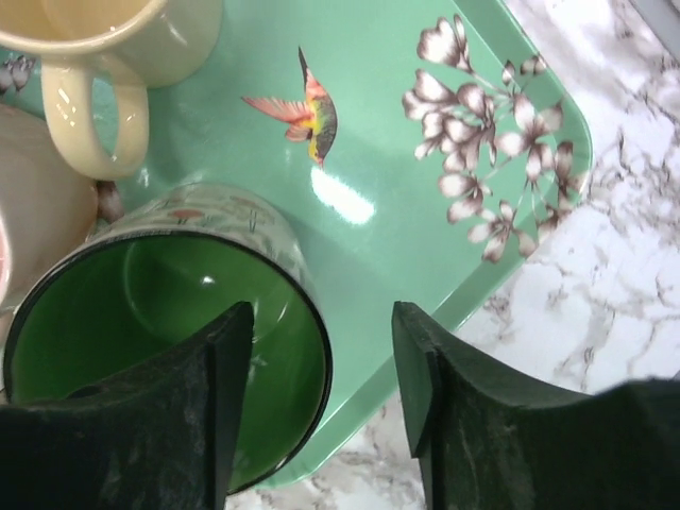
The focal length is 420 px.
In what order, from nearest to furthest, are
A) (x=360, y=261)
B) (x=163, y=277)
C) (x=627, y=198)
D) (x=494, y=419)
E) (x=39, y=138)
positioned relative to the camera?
(x=494, y=419)
(x=39, y=138)
(x=163, y=277)
(x=360, y=261)
(x=627, y=198)

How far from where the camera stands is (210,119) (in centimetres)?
21.5

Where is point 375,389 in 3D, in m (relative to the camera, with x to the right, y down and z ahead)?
(0.022, 0.086, 0.272)

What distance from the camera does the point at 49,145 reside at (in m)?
0.172

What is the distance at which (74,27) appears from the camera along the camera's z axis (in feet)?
0.620

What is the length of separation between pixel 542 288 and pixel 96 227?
279mm

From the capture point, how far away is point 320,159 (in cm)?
23.1

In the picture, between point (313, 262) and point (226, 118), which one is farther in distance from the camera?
point (313, 262)

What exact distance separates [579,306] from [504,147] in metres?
0.134

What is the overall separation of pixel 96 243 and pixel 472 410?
10.9 centimetres

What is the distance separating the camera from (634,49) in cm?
25.2

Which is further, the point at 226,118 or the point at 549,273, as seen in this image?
the point at 549,273

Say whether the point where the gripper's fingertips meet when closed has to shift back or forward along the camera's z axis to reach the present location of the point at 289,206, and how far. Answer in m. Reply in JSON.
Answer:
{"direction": "forward", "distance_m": 0.086}

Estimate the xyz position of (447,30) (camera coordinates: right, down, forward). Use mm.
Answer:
(57, -122, 224)

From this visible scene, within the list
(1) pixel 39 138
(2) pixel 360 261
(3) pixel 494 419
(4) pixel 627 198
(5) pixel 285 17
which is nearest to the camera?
(3) pixel 494 419

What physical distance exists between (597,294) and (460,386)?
0.275 metres

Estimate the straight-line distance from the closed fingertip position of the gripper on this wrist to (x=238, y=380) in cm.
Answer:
3.9

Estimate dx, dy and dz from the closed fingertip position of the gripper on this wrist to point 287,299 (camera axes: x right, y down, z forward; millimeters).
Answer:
(-25, 7, 97)

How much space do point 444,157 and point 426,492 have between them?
189mm

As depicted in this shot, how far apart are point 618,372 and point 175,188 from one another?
344mm

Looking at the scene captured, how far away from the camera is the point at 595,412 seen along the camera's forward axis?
4.0 cm

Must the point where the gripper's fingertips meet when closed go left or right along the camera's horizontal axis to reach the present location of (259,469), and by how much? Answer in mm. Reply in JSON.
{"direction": "left", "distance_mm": 24}

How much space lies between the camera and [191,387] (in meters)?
0.085

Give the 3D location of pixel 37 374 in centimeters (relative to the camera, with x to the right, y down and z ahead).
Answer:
(-9.7, 3.7, 13.2)

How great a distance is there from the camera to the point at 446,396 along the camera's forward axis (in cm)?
8.1

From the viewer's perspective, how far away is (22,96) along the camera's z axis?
19.6 centimetres

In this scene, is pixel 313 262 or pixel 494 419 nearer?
pixel 494 419
